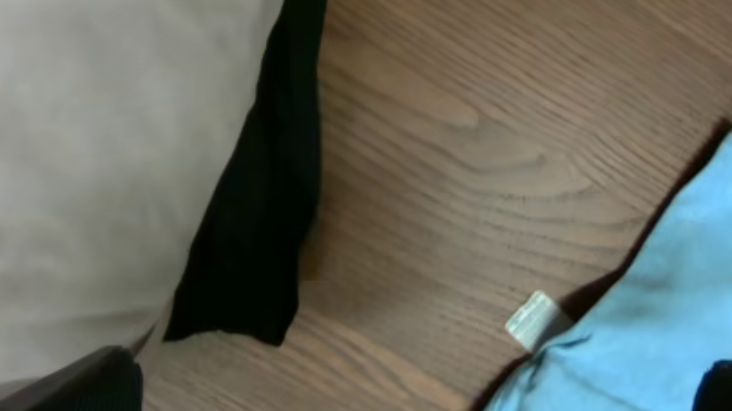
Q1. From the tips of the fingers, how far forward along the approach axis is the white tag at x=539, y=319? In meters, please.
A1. Roughly 0.161 m.

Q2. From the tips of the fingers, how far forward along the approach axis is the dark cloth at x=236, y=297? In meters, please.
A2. Roughly 0.110 m.

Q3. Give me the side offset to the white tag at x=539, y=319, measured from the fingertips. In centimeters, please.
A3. 5.8 cm right.

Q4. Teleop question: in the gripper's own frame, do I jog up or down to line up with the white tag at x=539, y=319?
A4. Down.

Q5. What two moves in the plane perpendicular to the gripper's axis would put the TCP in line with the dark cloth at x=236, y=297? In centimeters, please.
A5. 7.0 cm left, 6.9 cm down.

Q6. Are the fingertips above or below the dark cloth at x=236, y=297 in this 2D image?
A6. Below.

